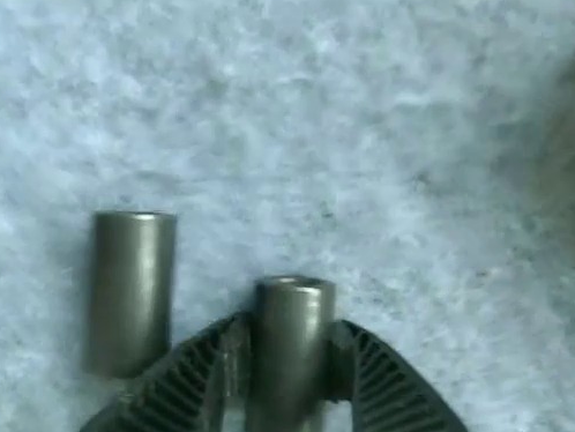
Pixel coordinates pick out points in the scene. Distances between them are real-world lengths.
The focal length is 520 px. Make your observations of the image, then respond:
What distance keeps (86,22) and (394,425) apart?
108 millimetres

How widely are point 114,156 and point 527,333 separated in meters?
0.105

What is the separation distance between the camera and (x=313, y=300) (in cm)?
10.9

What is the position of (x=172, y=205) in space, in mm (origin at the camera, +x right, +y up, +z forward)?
(-27, 3, 123)

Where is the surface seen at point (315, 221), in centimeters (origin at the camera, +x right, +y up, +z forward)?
(0.7, -0.1, 12.2)

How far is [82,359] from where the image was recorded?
0.409 feet

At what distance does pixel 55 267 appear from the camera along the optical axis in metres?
0.124

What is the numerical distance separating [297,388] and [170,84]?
0.074 m

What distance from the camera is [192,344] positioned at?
10.7 cm

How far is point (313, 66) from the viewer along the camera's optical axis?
121 millimetres

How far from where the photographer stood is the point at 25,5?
0.122 m

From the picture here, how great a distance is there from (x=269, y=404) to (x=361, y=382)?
2.3cm

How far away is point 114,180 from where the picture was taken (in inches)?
4.84

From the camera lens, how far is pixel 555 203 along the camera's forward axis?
0.121 meters

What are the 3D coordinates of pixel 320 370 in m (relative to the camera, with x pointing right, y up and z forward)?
(0.007, -0.033, 0.111)

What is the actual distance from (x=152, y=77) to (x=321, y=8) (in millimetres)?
42

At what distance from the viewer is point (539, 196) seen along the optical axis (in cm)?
12.1

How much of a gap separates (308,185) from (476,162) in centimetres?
3.9
